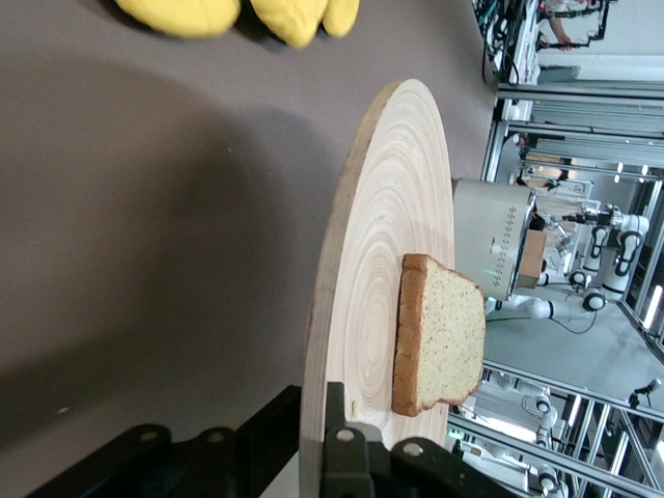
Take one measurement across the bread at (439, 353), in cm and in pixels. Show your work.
True span ≈ 8.2 cm
Endpoints: (435, 404), (446, 268)
Span in pixels = √((446 - 435)² + (404 - 268)²) = 136 px
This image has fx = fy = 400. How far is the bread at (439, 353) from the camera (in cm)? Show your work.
Distance = focal length · true span / span in pixels = 400 · 8.2 / 136 = 24.1 cm
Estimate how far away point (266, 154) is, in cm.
28.6
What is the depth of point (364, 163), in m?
0.145
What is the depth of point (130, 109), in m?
0.187
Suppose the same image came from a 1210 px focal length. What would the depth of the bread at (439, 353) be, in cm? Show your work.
Distance = focal length · true span / span in pixels = 1210 · 8.2 / 136 = 73.0 cm
